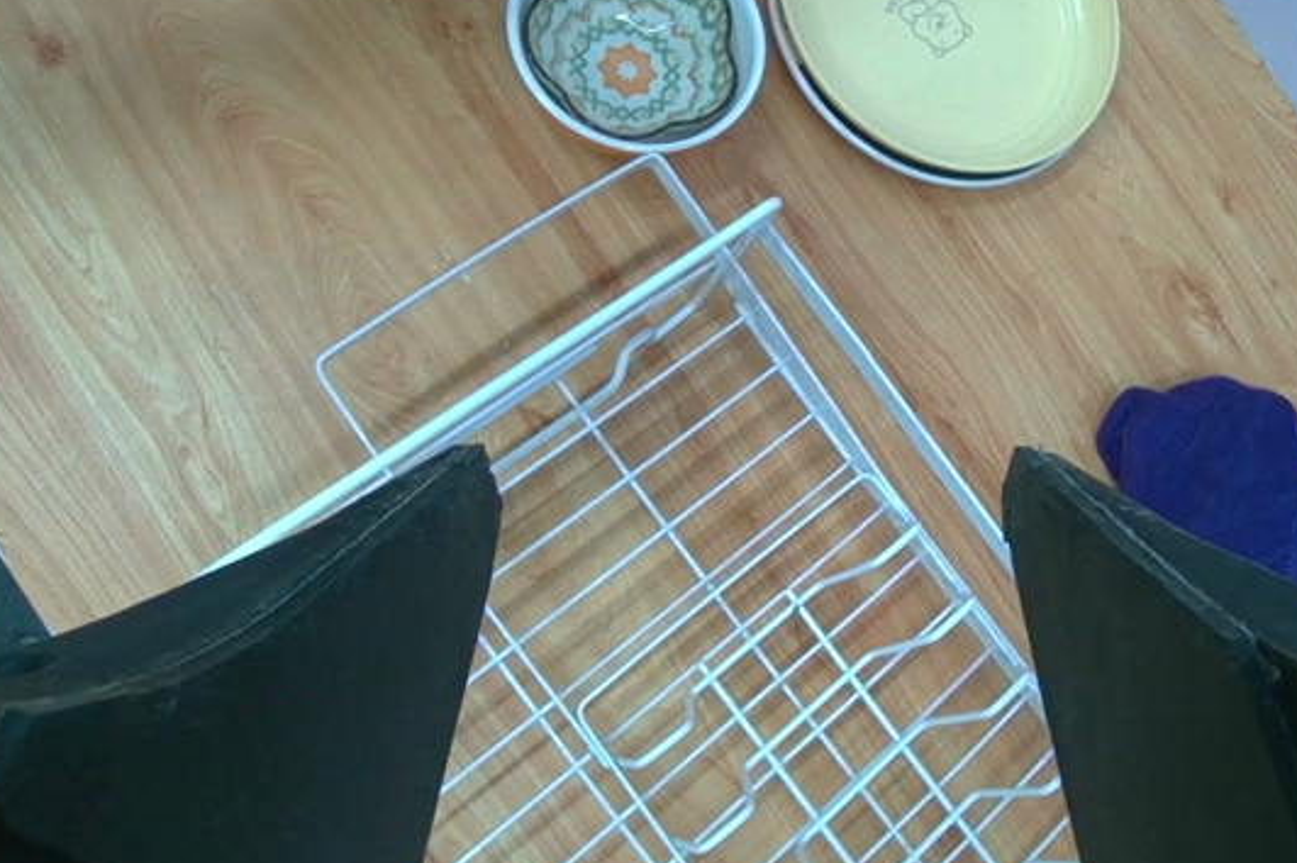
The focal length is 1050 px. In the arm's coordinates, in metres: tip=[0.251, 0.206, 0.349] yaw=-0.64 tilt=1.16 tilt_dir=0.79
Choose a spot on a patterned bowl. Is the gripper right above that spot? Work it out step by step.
Patterned bowl: pixel (630, 18)
Spot straight below the gripper: (521, 571)
Offset right in the image ~ 0.035 m
Offset up in the image ~ 0.266 m
Image right, in the arm's axes = (cos(yaw), sin(yaw)) = (cos(-0.64), sin(-0.64)) = (0.802, -0.597)
Image up, in the arm's axes = (-sin(yaw), cos(yaw)) = (0.597, 0.802)
Move = offset right * image right + offset up * image up = 0.035 * (0.802, -0.597) + 0.266 * (0.597, 0.802) = (0.187, 0.192) m
New position = tip + move = (0.251, 0.206) + (0.187, 0.192) = (0.438, 0.398) m
Length of the move = sqrt(0.187**2 + 0.192**2) = 0.268 m
Lined up (within 0.02 m)? 0.268 >= 0.02, so no
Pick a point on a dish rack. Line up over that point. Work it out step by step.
Dish rack: pixel (752, 766)
Spot straight below the gripper: (521, 571)
Offset right in the image ~ 0.106 m
Offset up in the image ~ -0.083 m
Image right, in the arm's axes = (cos(yaw), sin(yaw)) = (cos(-0.64), sin(-0.64)) = (0.802, -0.597)
Image up, in the arm's axes = (-sin(yaw), cos(yaw)) = (0.597, 0.802)
Move = offset right * image right + offset up * image up = 0.106 * (0.802, -0.597) + (-0.083) * (0.597, 0.802) = (0.035, -0.130) m
New position = tip + move = (0.251, 0.206) + (0.035, -0.130) = (0.286, 0.076) m
Length of the move = sqrt(0.035**2 + (-0.130)**2) = 0.135 m
Lined up to begin with (within 0.02 m)? 0.135 >= 0.02, so no
